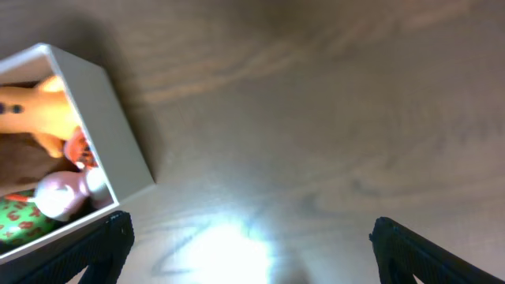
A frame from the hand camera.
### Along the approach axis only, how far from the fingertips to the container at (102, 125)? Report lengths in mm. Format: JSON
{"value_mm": 206}

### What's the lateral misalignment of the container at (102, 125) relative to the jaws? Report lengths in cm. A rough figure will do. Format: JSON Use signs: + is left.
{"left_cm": 17}

